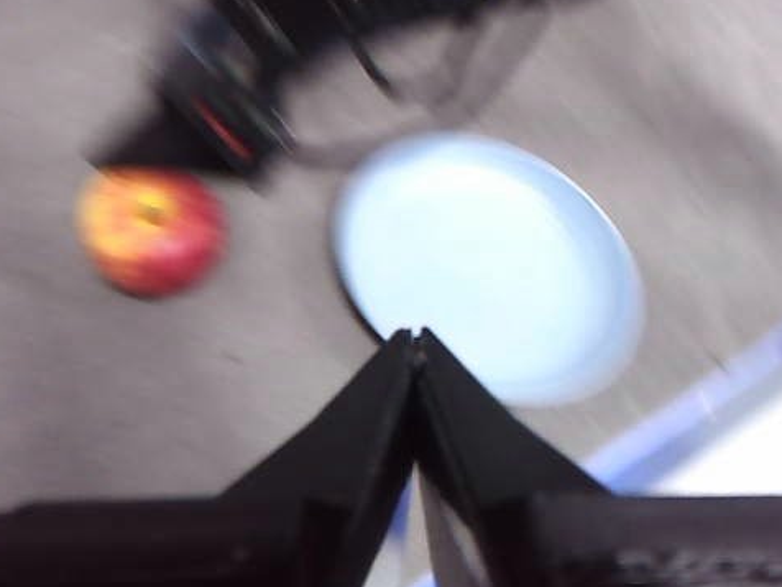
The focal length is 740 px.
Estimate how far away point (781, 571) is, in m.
0.05
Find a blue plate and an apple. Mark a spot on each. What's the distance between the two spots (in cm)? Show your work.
Blue plate: pixel (472, 242), depth ≈ 50.6 cm
Apple: pixel (150, 224), depth ≈ 40.1 cm
Offset in the image plane ≈ 18.2 cm
Depth offset = 50.6 - 40.1 = 10.5 cm
Straight-line distance = √(offset in the image plane² + depth offset²) = √(18.2² + 10.5²) = 21.0 cm
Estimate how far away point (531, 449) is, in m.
0.09
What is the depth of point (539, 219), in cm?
53.0
